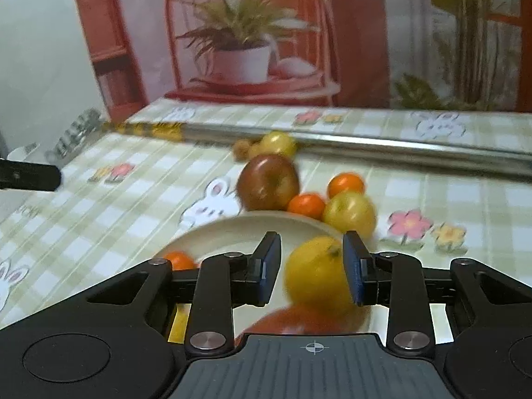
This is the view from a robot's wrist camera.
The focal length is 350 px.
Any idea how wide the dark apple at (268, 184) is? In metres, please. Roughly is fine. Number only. 0.06
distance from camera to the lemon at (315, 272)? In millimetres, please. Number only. 213
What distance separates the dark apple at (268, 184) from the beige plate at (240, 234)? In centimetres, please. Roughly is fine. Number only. 6
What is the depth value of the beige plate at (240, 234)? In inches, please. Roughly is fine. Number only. 13
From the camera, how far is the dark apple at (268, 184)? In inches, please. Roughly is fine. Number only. 13
